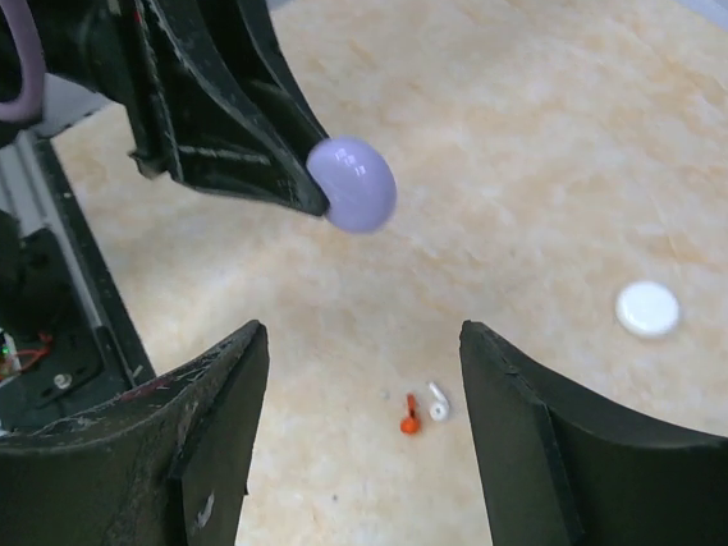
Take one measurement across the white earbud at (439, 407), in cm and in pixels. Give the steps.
True size ≈ 2.7 cm
Edge pixels: (439, 388), (439, 421)
Size in the image = 421 − 388 = 33 px
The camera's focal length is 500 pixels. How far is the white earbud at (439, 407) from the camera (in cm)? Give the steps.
Distance = focal length × true size ÷ size in the image = 500 × 2.7 ÷ 33 = 40.9 cm
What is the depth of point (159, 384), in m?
0.094
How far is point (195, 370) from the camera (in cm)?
10.1
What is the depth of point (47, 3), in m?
0.254
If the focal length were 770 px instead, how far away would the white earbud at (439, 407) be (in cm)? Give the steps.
Distance = focal length × true size ÷ size in the image = 770 × 2.7 ÷ 33 = 63.0 cm
